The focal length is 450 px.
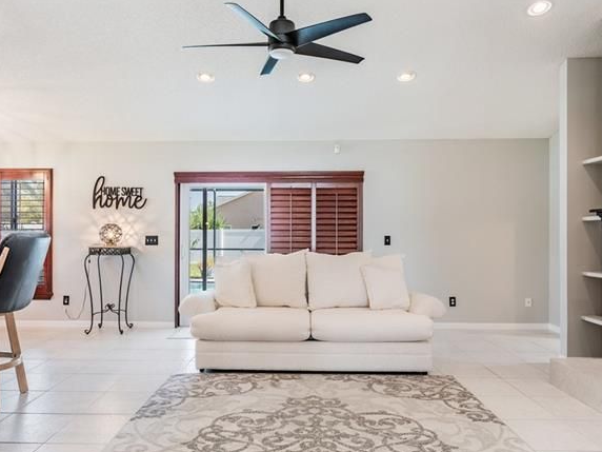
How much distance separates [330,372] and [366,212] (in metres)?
2.59

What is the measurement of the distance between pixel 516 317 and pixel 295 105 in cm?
382

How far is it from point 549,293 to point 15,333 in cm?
580

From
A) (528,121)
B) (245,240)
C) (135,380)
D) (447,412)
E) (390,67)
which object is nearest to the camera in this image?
(447,412)

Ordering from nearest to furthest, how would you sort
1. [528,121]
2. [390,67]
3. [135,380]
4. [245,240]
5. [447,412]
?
[447,412] → [135,380] → [390,67] → [528,121] → [245,240]

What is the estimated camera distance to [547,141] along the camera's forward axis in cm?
589

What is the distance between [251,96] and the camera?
4.78 m

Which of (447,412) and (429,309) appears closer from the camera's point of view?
(447,412)

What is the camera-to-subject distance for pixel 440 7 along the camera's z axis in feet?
11.2

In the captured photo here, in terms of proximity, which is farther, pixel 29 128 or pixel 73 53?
pixel 29 128

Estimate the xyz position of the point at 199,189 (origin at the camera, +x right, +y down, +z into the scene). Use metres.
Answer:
(-1.40, -0.50, 6.16)

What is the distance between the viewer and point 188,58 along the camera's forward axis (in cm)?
405

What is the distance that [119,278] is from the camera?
5.88 m

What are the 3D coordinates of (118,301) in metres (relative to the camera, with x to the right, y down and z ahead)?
(-2.40, 1.00, 5.83)

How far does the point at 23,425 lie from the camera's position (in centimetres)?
263

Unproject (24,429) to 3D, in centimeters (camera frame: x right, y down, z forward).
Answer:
(-163, 119, 257)

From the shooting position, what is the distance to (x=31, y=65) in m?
4.10

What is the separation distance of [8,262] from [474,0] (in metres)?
3.64

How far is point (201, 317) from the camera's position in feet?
12.7

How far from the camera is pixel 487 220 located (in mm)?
5889

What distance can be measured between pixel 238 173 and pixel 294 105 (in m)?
1.30

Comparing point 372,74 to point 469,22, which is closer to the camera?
point 469,22

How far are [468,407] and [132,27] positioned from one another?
3759mm
